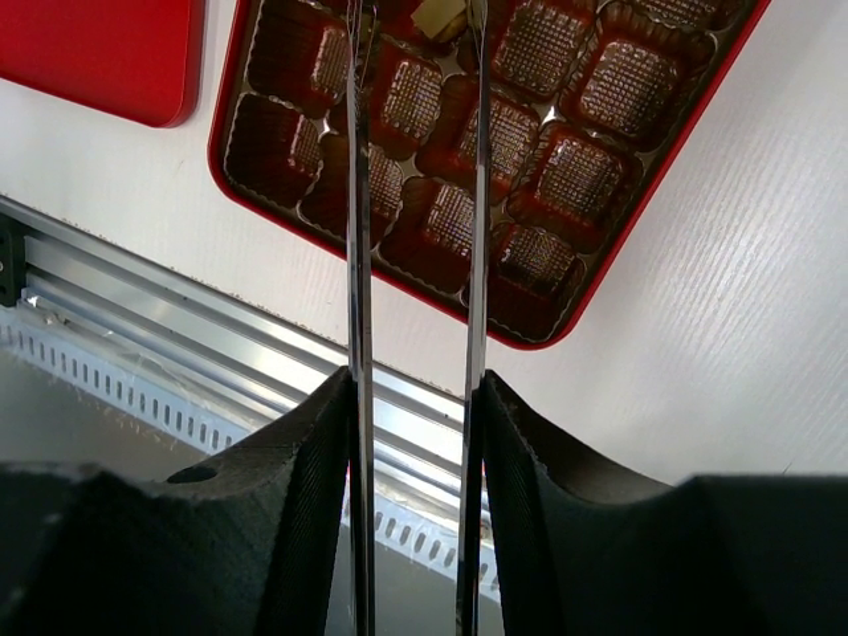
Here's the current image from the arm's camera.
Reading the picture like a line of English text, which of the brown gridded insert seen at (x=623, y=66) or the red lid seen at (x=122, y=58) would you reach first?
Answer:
The red lid
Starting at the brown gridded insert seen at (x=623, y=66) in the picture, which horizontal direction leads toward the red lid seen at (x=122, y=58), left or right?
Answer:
Left
